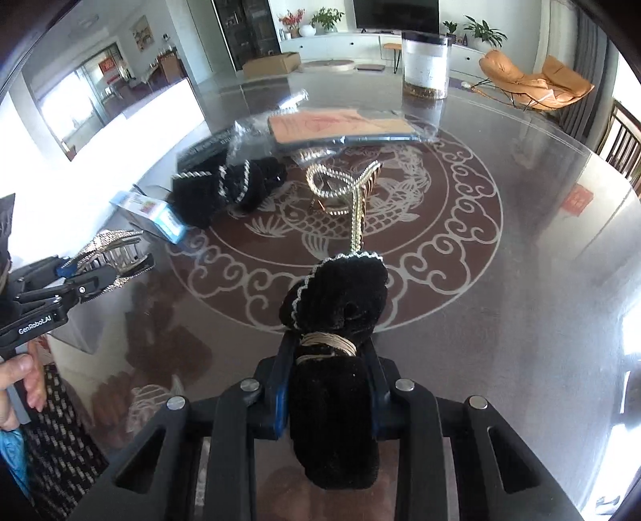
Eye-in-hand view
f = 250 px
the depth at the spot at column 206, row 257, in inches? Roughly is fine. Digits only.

8

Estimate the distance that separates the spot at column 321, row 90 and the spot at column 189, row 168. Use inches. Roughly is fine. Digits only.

12

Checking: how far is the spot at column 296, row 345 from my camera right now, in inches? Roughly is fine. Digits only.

4

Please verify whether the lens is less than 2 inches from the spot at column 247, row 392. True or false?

false

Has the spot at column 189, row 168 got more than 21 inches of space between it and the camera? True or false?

false

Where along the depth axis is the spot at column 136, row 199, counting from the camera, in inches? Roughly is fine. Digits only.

8

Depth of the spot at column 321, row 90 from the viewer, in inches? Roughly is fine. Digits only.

14

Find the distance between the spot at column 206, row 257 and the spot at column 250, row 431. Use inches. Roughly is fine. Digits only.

7

